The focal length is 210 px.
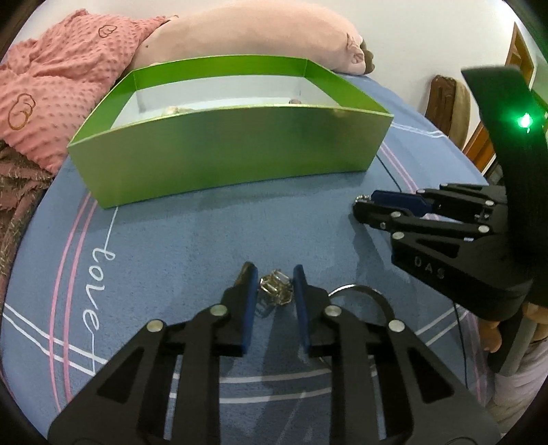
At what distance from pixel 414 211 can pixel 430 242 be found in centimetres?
6.8

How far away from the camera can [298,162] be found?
0.18 metres

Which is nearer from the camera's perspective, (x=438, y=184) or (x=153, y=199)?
(x=153, y=199)

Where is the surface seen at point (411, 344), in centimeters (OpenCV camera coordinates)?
(4.8, 4.4, 5.1)

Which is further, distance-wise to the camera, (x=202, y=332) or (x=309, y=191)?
(x=309, y=191)

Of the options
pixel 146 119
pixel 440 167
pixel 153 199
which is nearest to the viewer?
pixel 146 119

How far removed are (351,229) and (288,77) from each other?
0.27 meters

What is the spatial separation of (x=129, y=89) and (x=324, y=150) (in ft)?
0.88

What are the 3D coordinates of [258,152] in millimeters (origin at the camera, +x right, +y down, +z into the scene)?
(-12, -50, 156)

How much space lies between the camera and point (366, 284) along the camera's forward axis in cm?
13.6

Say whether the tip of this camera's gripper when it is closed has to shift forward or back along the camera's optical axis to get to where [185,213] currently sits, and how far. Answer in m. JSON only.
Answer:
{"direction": "forward", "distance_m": 0.024}

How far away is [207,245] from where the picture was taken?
5.56 inches

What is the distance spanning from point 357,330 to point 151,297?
12.0cm

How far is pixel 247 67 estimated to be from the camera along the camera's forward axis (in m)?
0.26

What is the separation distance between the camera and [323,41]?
378mm

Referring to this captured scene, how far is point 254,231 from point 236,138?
6.8 cm

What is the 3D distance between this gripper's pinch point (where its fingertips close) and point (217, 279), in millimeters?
37

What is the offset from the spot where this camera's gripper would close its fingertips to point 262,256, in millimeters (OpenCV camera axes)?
(-7, -8, 12)

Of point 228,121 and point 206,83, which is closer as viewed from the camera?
point 228,121

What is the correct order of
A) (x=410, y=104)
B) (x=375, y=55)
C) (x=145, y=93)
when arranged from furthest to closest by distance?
(x=410, y=104) → (x=375, y=55) → (x=145, y=93)

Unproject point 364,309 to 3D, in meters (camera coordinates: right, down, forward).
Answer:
(0.062, 0.062, 0.125)

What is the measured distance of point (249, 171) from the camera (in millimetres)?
169

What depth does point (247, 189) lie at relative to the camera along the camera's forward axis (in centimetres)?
17.7

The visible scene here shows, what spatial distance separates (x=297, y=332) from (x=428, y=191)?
143mm

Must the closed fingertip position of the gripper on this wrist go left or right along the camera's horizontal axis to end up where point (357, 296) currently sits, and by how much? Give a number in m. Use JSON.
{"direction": "right", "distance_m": 0.057}

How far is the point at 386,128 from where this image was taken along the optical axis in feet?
0.55

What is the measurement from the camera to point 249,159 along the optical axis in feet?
0.52
